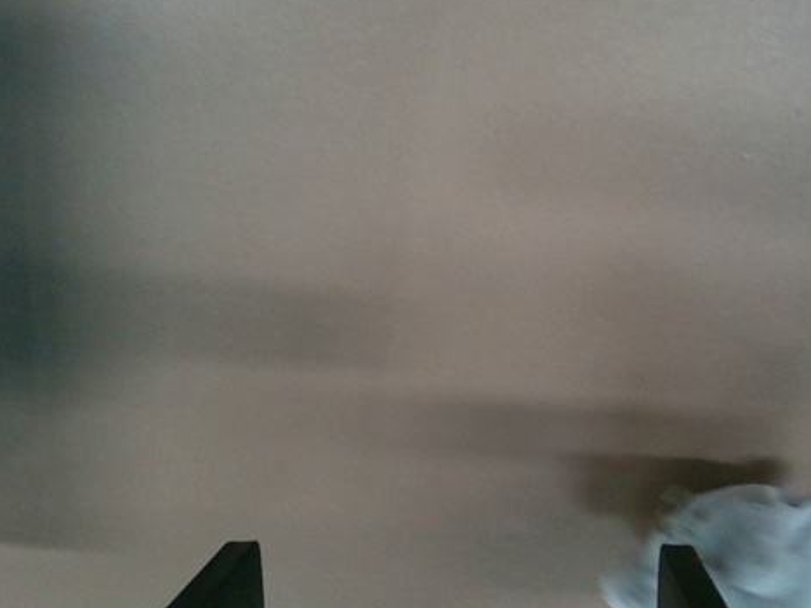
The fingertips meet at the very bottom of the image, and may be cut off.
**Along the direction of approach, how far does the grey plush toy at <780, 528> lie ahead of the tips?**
132 mm ahead.

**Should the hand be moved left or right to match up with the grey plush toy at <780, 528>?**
Right!

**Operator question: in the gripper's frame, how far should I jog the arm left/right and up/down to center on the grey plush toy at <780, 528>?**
Move the gripper 134 mm right and 39 mm down.

